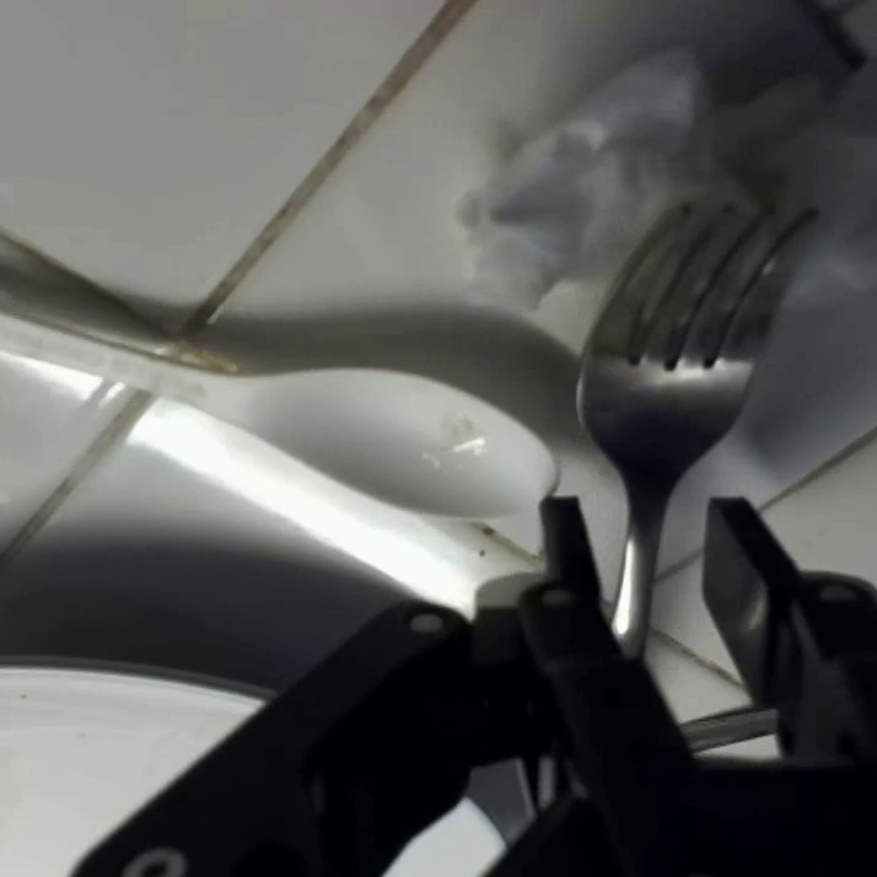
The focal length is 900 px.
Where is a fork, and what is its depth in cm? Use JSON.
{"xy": [681, 329], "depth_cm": 14.0}
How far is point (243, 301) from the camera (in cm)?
14.8
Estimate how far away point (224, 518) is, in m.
0.180
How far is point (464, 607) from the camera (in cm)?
20.0
